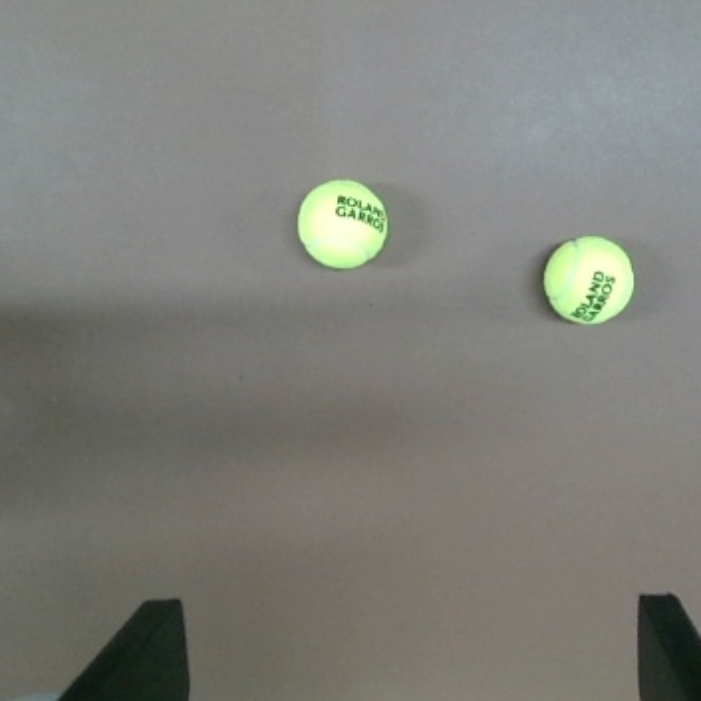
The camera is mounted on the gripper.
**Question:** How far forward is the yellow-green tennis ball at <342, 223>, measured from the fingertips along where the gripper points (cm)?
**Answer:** Roughly 42.0 cm

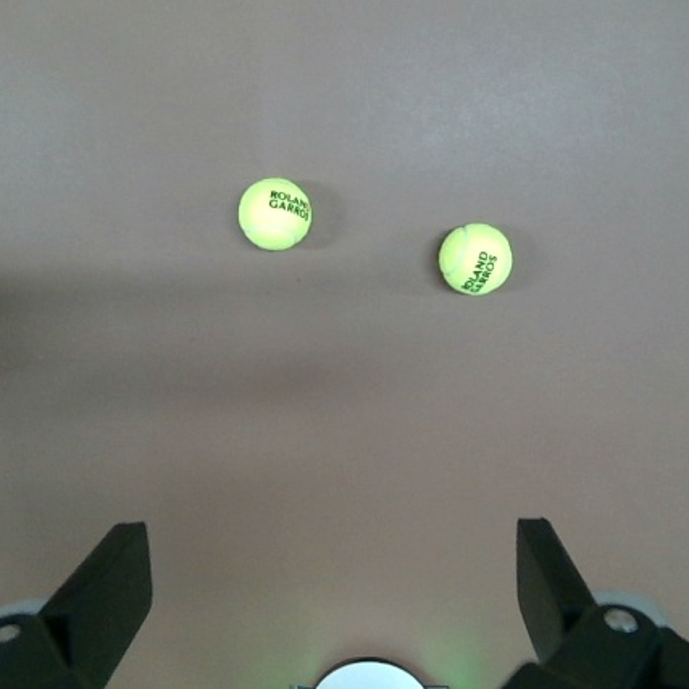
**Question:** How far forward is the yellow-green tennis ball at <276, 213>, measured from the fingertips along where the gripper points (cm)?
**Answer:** Roughly 42.0 cm

